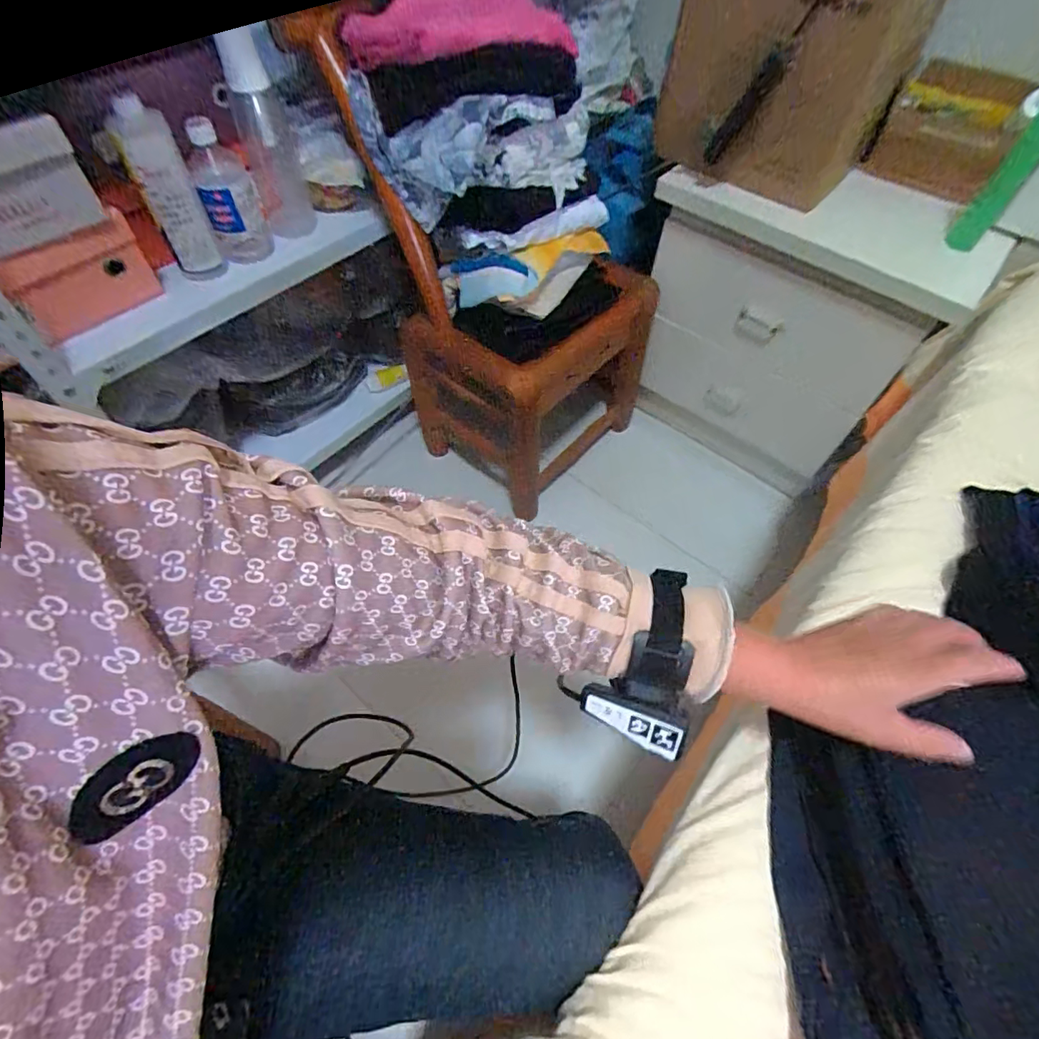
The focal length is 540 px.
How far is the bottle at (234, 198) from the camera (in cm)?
69.1
